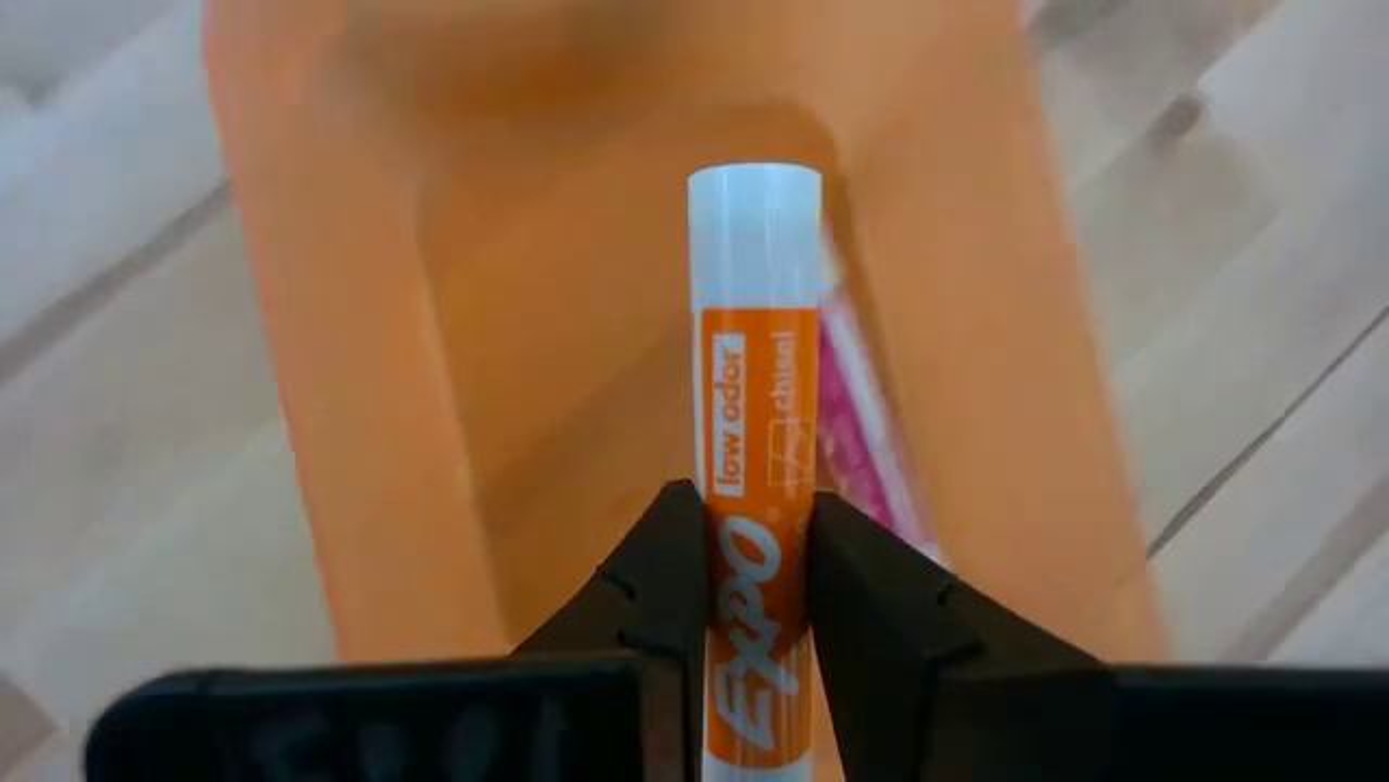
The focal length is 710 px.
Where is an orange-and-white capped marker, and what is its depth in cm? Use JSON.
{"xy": [756, 413], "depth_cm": 9.3}
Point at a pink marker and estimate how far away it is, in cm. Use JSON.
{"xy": [871, 435], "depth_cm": 16.3}
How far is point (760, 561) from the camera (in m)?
0.094
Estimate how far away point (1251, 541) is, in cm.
19.3
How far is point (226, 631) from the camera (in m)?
0.161
